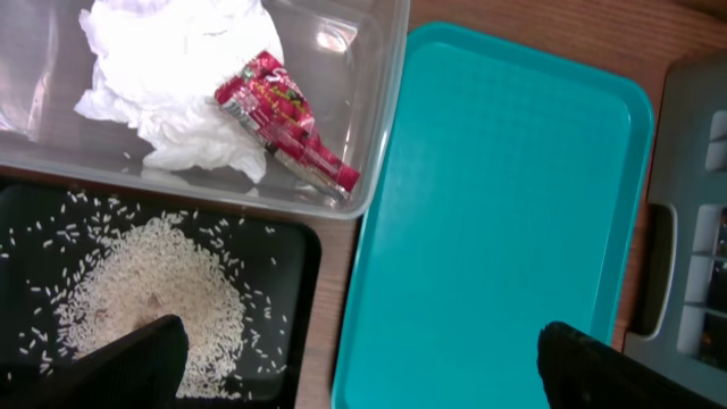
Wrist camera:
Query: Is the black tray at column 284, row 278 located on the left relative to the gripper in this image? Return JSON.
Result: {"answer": true}
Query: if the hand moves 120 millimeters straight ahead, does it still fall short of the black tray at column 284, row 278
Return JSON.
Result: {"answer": true}
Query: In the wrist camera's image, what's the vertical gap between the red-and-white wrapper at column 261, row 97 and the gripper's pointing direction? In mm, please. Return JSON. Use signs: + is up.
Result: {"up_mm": 21}
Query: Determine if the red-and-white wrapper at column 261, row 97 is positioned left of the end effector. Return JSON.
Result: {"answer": true}
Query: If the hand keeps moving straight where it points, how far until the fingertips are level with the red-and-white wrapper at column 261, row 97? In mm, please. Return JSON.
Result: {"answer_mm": 230}
